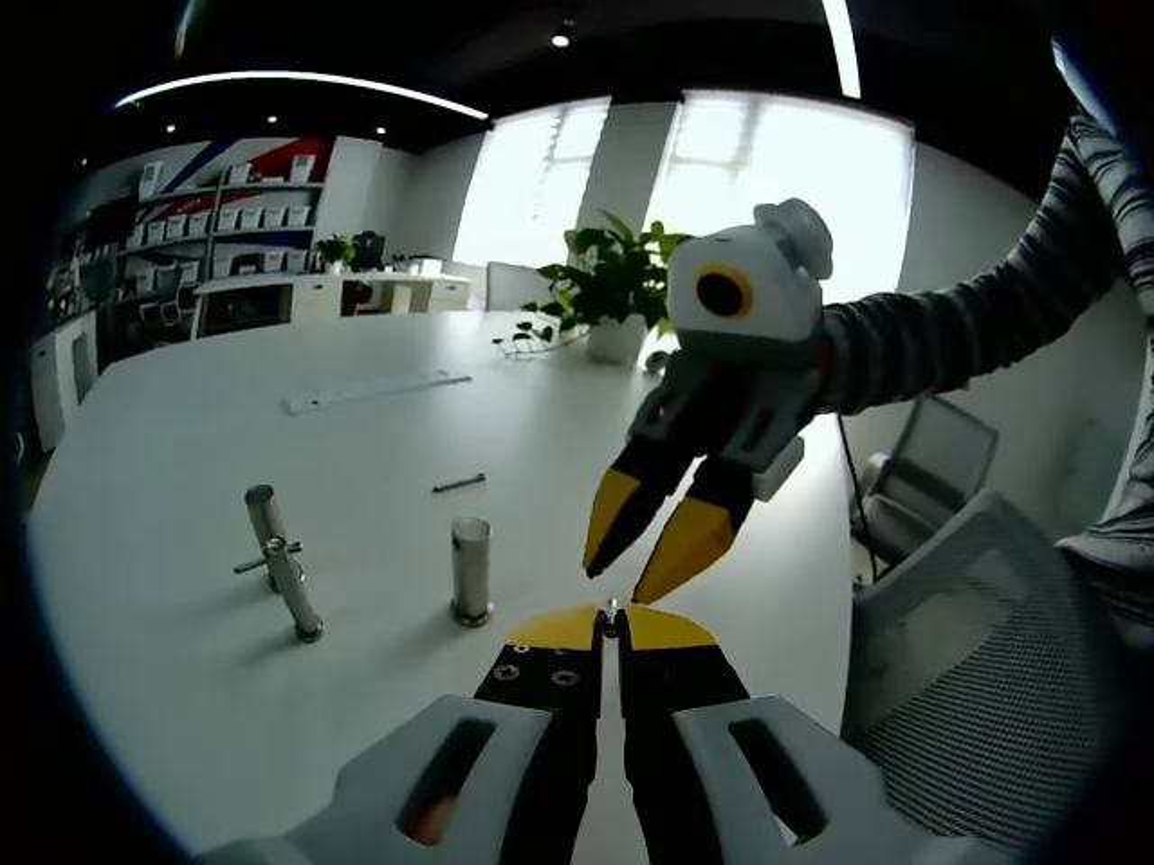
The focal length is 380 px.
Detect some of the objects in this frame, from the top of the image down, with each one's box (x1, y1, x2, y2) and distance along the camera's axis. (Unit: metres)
green potted plant: [508, 211, 687, 364], 0.788 m
green potted plant: [316, 234, 355, 274], 2.264 m
gray mesh chair: [487, 261, 552, 312], 1.635 m
silver metal cylinder: [451, 517, 494, 627], 0.185 m

